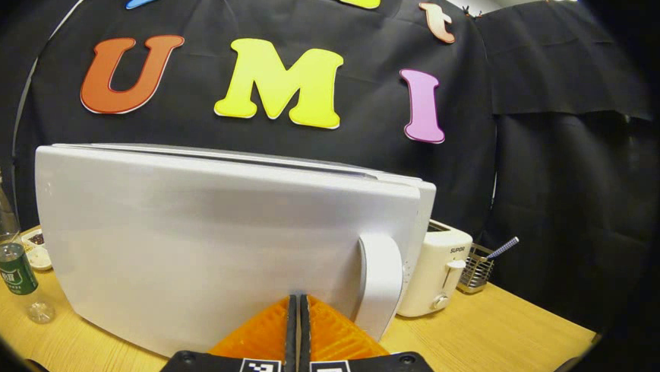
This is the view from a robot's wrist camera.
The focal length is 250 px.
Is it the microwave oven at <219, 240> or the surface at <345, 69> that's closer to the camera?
That's the microwave oven at <219, 240>.
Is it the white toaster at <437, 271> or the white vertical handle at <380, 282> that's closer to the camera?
That's the white vertical handle.
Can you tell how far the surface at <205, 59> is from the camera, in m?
It's about 0.513 m away.
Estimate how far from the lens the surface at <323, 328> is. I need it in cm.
The surface at <323, 328> sits about 10.1 cm away.
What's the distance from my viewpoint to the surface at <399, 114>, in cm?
Roughly 69.7 cm from the viewpoint.
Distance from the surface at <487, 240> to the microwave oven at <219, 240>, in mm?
Roughly 924 mm in a straight line.
